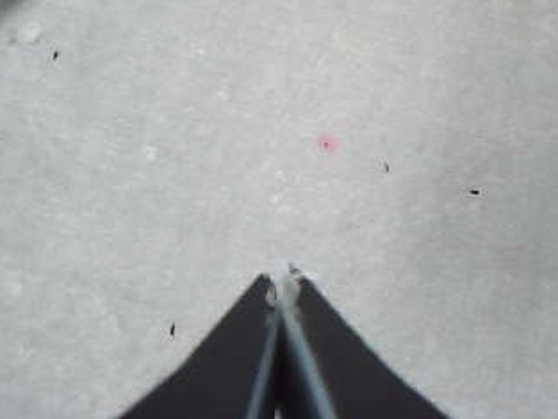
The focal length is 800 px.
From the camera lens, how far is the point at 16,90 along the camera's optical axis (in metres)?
0.44

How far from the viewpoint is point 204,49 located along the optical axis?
463 mm

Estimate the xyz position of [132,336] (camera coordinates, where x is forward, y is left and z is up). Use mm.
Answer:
(416, 74, -64)

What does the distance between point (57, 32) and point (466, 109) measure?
243mm

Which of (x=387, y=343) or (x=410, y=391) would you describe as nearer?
(x=410, y=391)

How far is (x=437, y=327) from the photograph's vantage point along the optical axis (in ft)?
1.45

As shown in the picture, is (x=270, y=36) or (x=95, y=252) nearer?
(x=95, y=252)

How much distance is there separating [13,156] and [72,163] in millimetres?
31

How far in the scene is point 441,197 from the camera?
0.46 meters

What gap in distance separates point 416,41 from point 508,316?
17.1cm

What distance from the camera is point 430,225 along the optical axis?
456mm

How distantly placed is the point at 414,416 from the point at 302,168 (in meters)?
0.37

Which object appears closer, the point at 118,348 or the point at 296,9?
the point at 118,348

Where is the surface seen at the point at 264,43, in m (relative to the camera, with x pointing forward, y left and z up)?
(0.470, 0.009, 0.098)

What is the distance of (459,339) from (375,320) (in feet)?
0.15

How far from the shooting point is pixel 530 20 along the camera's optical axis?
0.50m

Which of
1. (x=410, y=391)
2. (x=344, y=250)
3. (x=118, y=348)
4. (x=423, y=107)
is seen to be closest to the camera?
(x=410, y=391)

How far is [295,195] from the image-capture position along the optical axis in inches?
17.68

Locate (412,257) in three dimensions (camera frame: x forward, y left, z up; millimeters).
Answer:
(450, -74, -27)

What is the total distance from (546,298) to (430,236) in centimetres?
7.3

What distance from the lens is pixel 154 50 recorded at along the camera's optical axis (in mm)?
457

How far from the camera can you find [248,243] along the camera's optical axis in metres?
0.44

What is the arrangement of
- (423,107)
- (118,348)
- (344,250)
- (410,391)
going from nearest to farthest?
(410,391) < (118,348) < (344,250) < (423,107)
